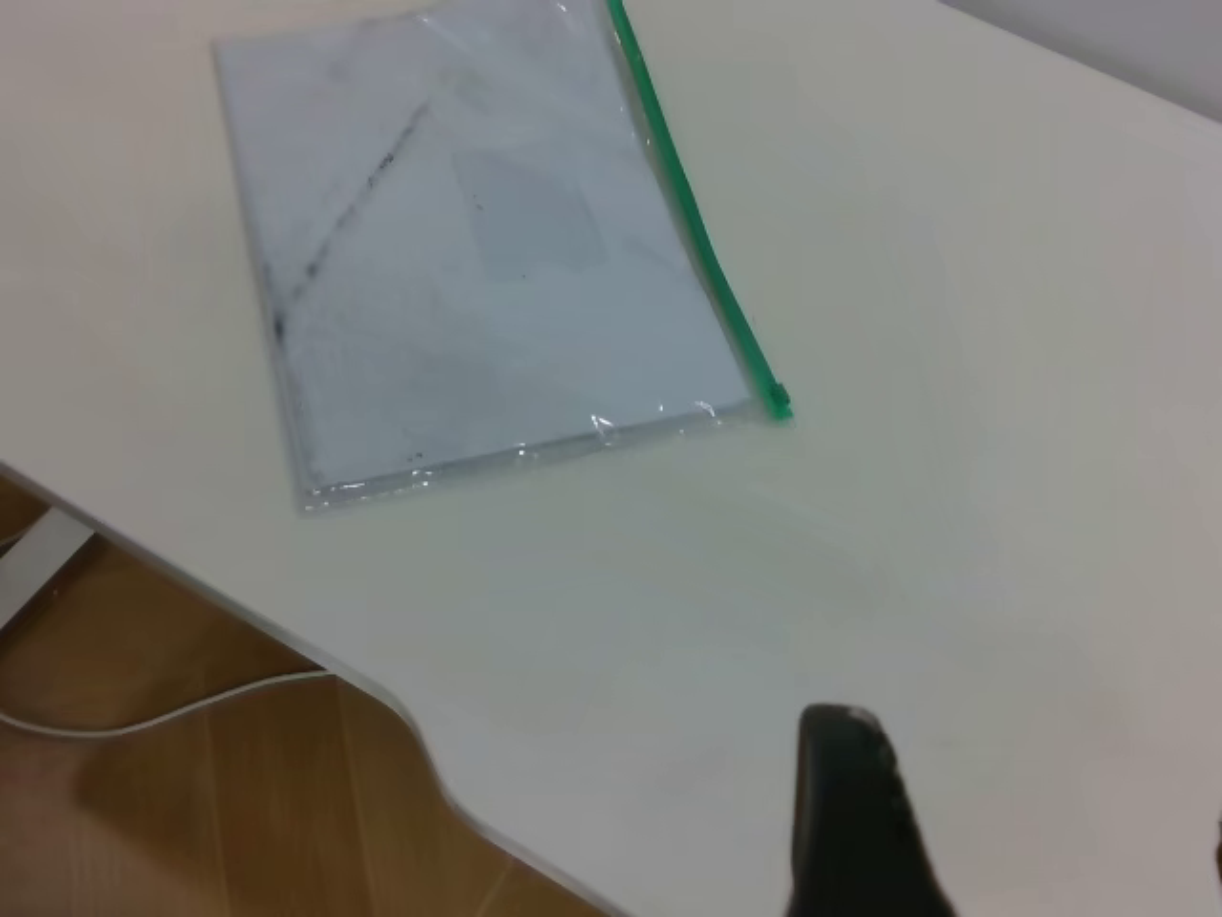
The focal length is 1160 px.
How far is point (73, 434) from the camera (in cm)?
53.2
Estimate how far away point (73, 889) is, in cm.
116.0
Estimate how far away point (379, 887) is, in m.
1.180
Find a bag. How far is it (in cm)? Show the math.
Position in the image: (480, 247)
Edges: (258, 277), (666, 194)
Size in the image = √((666 - 258)² + (277 - 194)²) = 416 px
Actual size ≈ 22.1 cm
Depth = focal length · actual size / size in the image = 1160 · 22.1 / 416 = 61.6 cm
